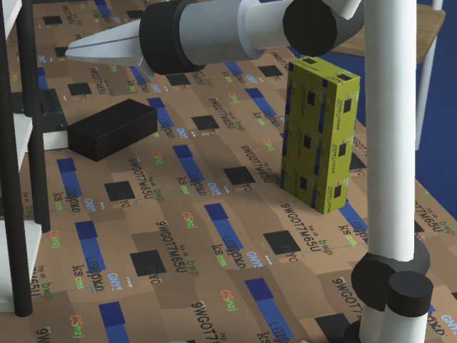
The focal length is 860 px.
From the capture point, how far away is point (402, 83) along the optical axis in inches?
27.44

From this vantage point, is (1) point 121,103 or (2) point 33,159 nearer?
(2) point 33,159

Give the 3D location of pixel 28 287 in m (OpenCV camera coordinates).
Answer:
(-0.206, 0.120, 0.886)

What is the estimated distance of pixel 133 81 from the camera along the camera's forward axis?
1429mm

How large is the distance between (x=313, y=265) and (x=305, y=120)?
18.5 centimetres

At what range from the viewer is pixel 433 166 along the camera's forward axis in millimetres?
2622

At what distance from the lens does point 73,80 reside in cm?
142.3

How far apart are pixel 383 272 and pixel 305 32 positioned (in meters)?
0.223

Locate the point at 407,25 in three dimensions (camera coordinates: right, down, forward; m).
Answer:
(0.141, -0.115, 0.678)

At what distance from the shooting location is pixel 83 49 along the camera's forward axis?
2.940 feet

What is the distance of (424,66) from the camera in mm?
2575

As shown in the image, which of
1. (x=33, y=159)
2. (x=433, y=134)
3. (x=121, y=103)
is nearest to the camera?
(x=33, y=159)

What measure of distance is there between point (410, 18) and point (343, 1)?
0.222 ft

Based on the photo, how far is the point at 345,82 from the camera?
3.307 ft

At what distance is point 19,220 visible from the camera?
842 millimetres

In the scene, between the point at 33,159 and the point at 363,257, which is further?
the point at 33,159

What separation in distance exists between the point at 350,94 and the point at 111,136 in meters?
0.354
